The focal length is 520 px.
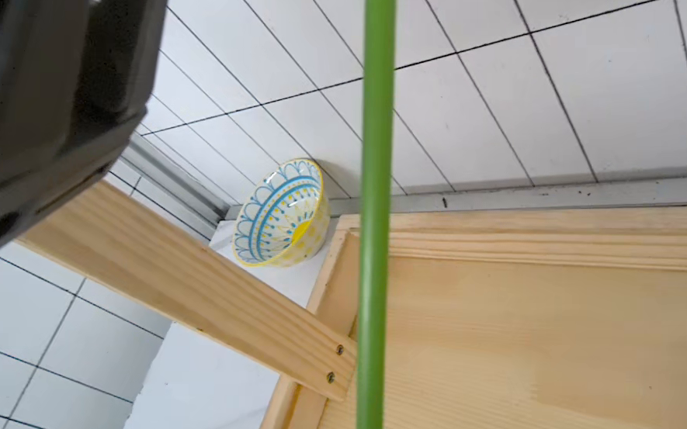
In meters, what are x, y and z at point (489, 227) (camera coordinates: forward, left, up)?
(0.374, -0.107, -0.009)

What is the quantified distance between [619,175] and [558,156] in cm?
4.8

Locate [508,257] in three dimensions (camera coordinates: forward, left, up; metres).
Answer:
(0.394, -0.127, -0.031)

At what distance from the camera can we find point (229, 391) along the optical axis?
1.806ft

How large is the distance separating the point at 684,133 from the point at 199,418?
50.6 cm

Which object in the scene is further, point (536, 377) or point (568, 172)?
point (568, 172)

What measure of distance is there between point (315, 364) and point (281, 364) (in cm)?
3.3

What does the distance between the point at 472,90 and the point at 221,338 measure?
246 millimetres

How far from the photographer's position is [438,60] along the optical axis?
14.86 inches

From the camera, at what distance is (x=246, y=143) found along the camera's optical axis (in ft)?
1.928

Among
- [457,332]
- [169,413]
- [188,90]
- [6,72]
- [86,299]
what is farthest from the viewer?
[86,299]

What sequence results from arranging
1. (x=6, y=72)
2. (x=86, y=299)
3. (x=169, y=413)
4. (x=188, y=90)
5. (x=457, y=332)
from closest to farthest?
(x=6, y=72), (x=457, y=332), (x=188, y=90), (x=169, y=413), (x=86, y=299)

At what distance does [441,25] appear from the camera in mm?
354

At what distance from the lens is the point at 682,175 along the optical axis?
372 millimetres

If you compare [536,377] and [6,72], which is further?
[536,377]

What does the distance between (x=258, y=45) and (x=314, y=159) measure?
0.479 feet

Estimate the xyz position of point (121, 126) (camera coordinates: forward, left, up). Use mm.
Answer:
(108, 44, 17)

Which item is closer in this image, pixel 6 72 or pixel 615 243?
pixel 6 72

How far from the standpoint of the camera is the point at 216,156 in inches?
25.22

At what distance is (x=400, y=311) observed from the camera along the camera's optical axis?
0.444m

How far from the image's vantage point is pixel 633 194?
0.387m

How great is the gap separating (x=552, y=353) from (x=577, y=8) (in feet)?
0.675

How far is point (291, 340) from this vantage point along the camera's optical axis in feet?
1.293
